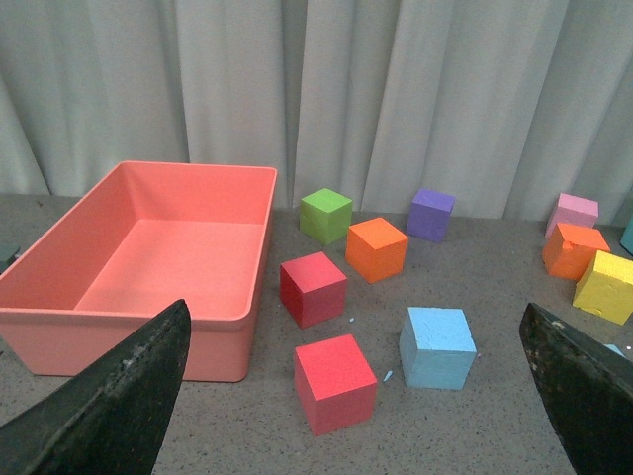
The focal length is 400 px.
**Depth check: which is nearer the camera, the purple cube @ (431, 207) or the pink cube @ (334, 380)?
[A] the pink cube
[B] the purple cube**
A

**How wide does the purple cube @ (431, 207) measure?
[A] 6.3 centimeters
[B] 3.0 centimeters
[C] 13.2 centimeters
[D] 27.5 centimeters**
A

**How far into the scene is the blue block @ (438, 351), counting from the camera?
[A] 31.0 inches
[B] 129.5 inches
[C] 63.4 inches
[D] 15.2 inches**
D

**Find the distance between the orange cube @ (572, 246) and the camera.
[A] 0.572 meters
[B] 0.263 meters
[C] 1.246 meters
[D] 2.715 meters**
A

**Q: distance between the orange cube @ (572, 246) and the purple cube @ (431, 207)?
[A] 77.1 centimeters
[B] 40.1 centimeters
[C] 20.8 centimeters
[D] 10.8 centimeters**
C

